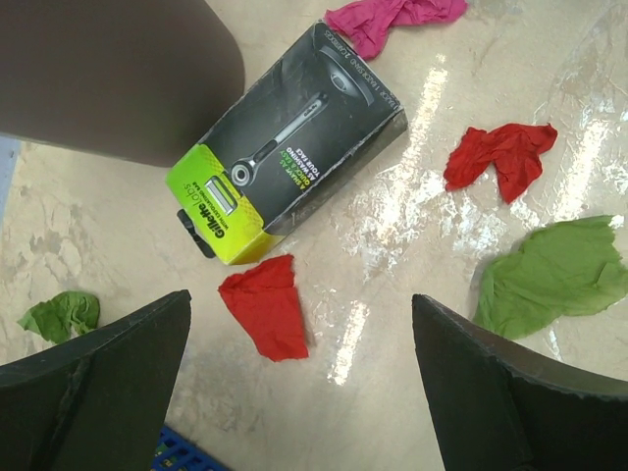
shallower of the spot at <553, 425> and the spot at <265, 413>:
The spot at <553, 425>.
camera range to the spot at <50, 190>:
16.9 in.
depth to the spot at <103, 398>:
3.4 in.
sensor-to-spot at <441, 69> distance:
12.3 in.
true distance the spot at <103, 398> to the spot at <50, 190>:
17.2 in.
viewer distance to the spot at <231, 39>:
13.8 in.
